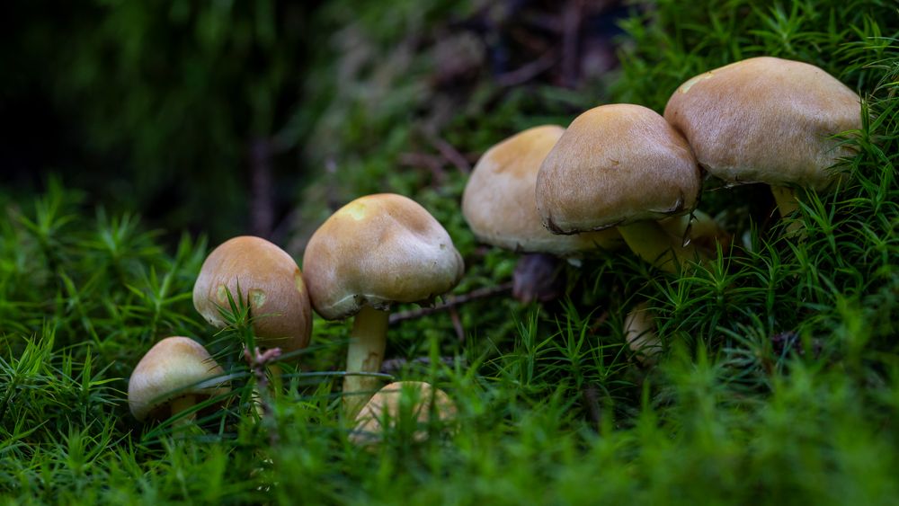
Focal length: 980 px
Who is nearer to the camera, the tan mushroom cap @ (765, 121) or the dry stick @ (450, 303)?
Answer:
The tan mushroom cap.
In the real world, how wide is the mushroom @ (377, 274)?
Answer:
33 mm.
What's the depth to the mushroom @ (377, 274)?
Answer:
212 mm.
Give me a length estimate for the mushroom @ (377, 274).
Answer:
50 mm.
What's the physical length of the tan mushroom cap @ (765, 121)?
Answer:
40 mm.
